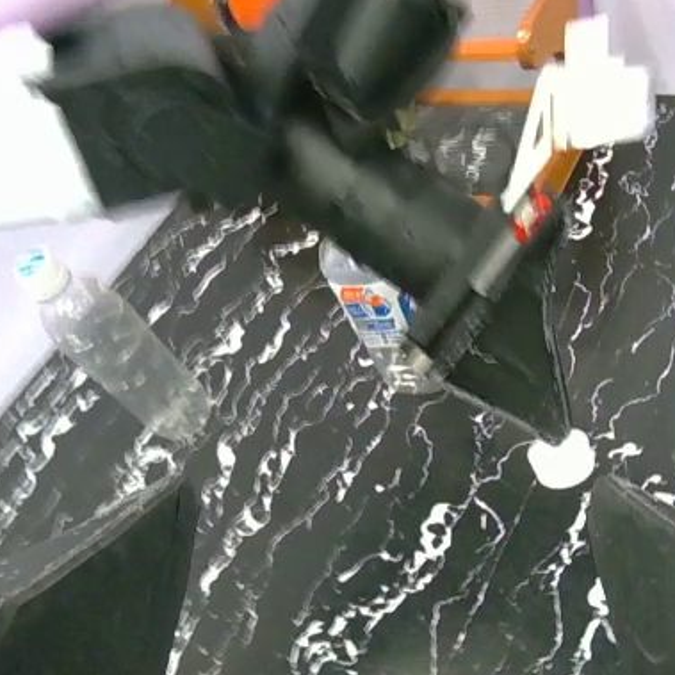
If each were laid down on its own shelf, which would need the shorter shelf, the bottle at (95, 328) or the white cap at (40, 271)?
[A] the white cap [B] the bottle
[A] the white cap

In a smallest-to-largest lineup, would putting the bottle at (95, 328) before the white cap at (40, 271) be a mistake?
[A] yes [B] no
[A] yes

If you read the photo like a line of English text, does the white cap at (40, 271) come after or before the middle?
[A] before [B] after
[A] before

